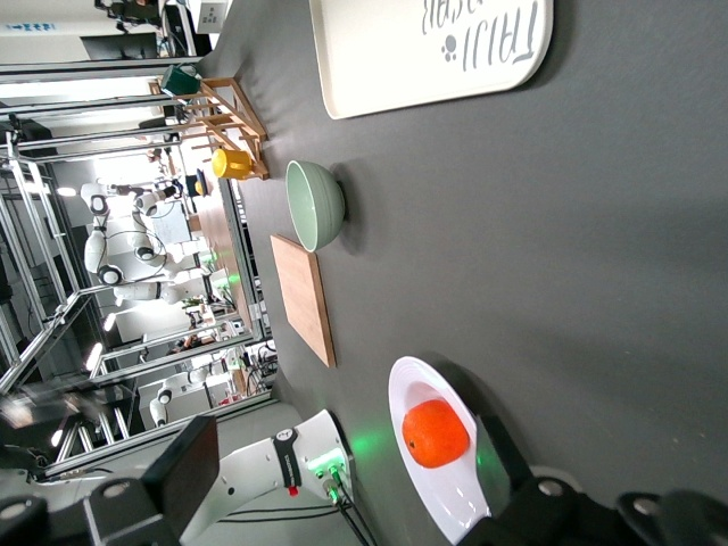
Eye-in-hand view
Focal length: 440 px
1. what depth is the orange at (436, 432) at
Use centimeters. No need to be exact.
44 cm
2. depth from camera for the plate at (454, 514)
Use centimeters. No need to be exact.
48 cm
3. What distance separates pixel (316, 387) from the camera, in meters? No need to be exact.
1.08 m
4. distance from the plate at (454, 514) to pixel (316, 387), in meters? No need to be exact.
0.64 m
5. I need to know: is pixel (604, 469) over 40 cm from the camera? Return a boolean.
false
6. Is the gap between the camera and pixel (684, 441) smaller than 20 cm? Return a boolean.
false
